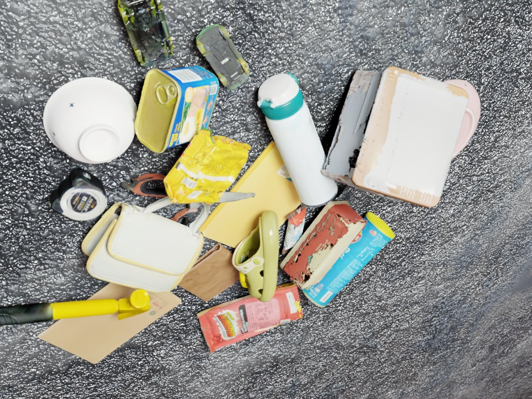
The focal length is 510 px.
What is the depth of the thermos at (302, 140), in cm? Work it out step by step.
Edges: (270, 76), (321, 205)
Actual size across the view ≈ 21.2 cm
Size in the image = sqrt((321 - 270)^2 + (205 - 76)^2) = 139 px
Depth = focal length * actual size / size in the image = 510 * 21.2 / 139 = 77.8 cm
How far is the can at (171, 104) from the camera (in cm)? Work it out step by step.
Edges: (158, 69), (158, 153)
Actual size across the view ≈ 10.8 cm
Size in the image = 153 - 69 = 84 px
Depth = focal length * actual size / size in the image = 510 * 10.8 / 84 = 65.6 cm
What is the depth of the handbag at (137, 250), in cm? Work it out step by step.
Edges: (81, 245), (202, 245)
Actual size across the view ≈ 18.5 cm
Size in the image = 202 - 81 = 121 px
Depth = focal length * actual size / size in the image = 510 * 18.5 / 121 = 78.0 cm
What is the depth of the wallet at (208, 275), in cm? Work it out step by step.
Edges: (184, 289), (231, 252)
Actual size across the view ≈ 10.9 cm
Size in the image = sqrt((231 - 184)^2 + (289 - 252)^2) = 60 px
Depth = focal length * actual size / size in the image = 510 * 10.9 / 60 = 92.7 cm
